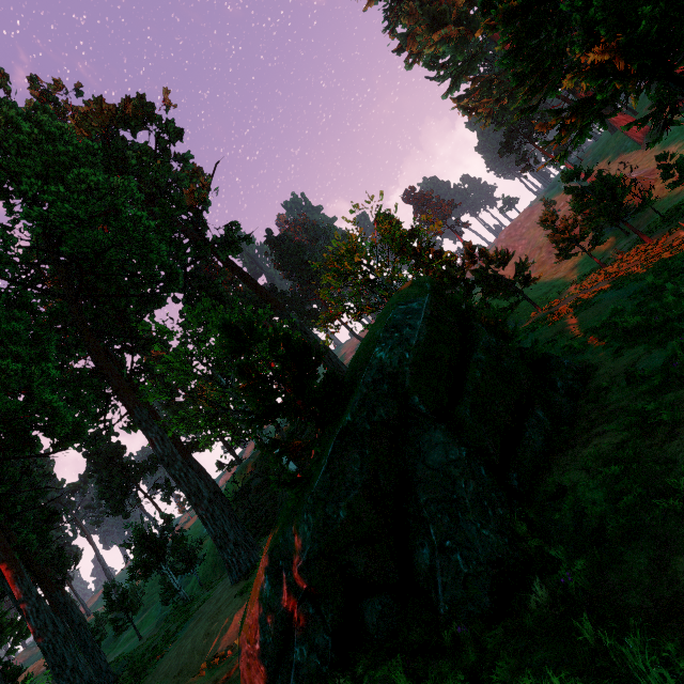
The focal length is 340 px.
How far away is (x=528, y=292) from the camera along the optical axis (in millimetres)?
37344

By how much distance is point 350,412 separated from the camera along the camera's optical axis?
5.93 m

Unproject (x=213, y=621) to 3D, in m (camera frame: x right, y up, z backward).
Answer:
(-4.87, -10.57, -12.94)

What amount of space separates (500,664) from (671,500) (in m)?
2.48

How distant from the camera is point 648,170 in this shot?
35906 millimetres

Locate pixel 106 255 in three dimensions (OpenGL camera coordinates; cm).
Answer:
(-1760, 643, -2555)

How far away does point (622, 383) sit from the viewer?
267 inches

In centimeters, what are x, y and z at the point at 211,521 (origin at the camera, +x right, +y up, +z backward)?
(-663, -906, -1731)

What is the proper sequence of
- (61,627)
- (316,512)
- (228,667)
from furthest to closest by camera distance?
1. (61,627)
2. (228,667)
3. (316,512)

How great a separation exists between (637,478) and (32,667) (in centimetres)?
10297

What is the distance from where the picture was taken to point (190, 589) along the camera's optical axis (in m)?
36.1

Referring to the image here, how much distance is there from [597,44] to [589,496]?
1356 centimetres

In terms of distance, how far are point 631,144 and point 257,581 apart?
230ft

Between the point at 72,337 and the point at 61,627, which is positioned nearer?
the point at 61,627

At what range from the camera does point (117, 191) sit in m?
22.8

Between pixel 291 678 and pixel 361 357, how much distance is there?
545 cm

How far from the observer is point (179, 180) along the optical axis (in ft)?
117

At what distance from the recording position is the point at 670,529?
3.69 meters

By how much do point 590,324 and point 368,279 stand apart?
984 centimetres

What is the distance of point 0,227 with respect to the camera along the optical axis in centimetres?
2466

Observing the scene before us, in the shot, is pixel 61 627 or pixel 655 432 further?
pixel 61 627

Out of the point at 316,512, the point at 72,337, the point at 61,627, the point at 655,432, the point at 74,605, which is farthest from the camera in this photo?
the point at 74,605

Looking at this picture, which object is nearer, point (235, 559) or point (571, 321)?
point (571, 321)
